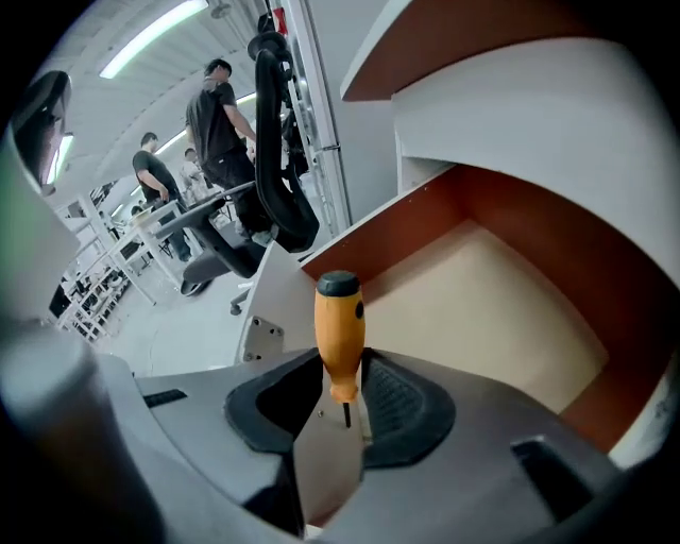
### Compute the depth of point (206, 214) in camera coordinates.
0.344 m.

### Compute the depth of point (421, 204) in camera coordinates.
0.200 m.

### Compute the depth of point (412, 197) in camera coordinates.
0.193 m.

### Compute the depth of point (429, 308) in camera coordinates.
0.193 m.

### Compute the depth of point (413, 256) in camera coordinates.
0.249 m.

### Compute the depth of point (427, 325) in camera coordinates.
0.184 m.

